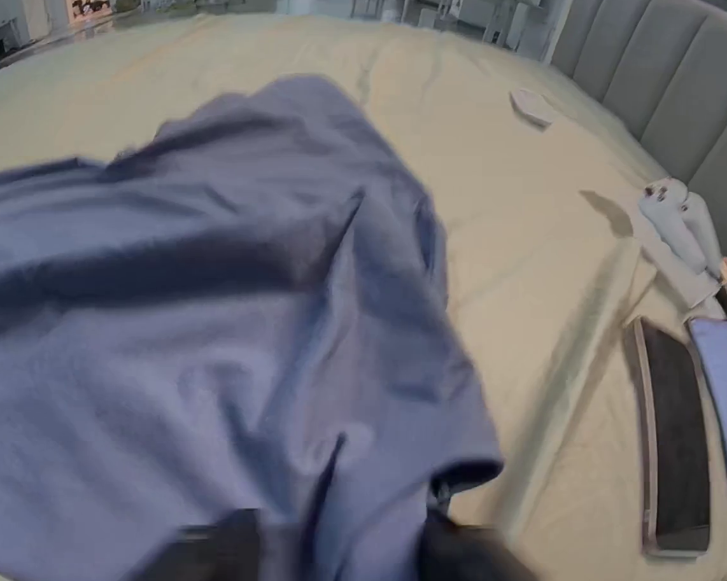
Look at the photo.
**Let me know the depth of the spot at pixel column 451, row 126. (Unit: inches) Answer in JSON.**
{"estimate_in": 16.5}

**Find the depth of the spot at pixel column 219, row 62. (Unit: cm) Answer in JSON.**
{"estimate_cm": 49.7}

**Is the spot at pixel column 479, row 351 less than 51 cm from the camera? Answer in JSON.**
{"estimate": true}

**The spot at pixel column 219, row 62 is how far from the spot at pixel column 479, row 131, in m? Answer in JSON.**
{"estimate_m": 0.416}

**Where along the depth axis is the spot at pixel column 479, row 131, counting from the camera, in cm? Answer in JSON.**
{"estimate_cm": 42.7}

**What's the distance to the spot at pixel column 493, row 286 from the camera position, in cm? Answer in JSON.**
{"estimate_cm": 25.3}

